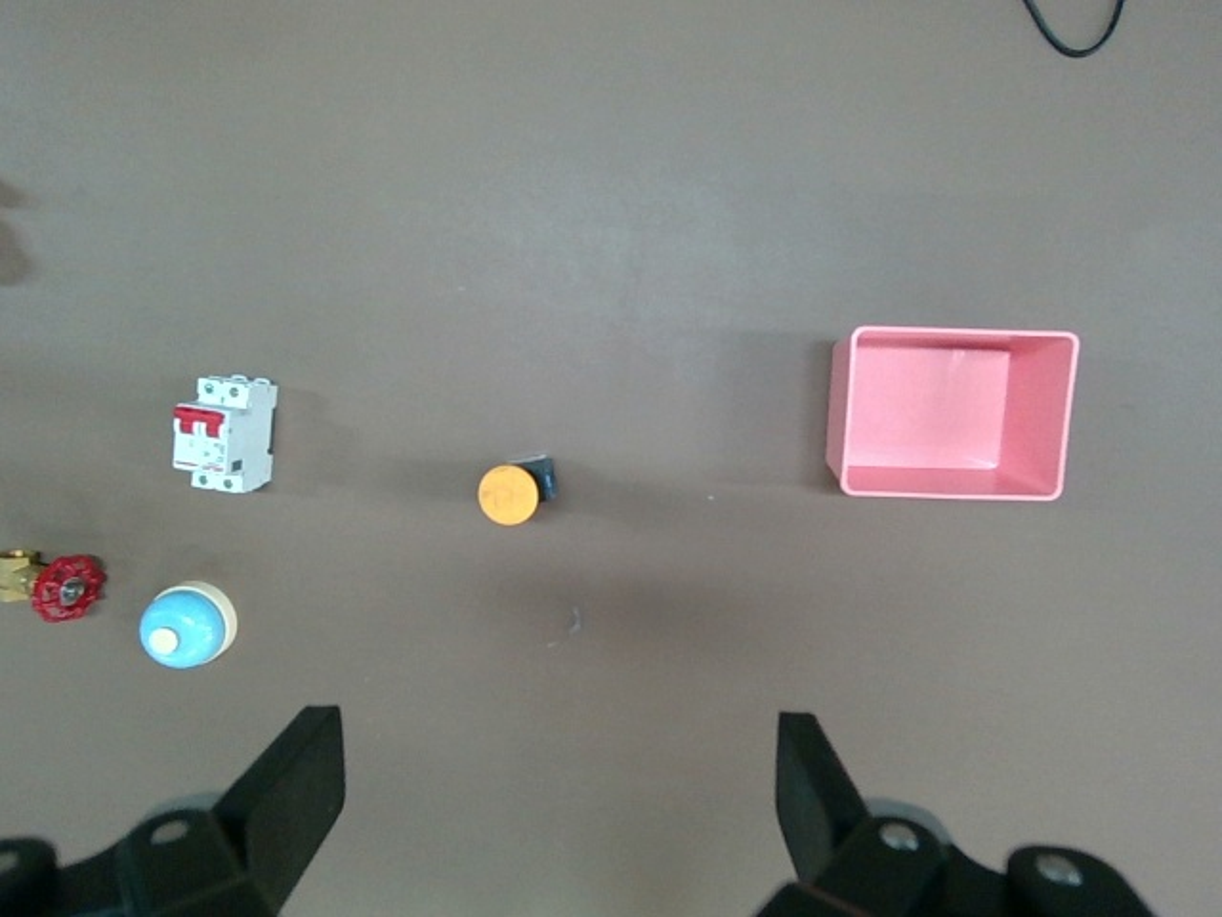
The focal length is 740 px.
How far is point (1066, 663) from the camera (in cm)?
56.8
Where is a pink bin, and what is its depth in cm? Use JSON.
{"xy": [940, 411], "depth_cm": 54.0}
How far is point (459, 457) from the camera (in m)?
0.55
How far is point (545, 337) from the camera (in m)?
0.54
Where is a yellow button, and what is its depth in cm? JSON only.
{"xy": [506, 488], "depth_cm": 47.7}
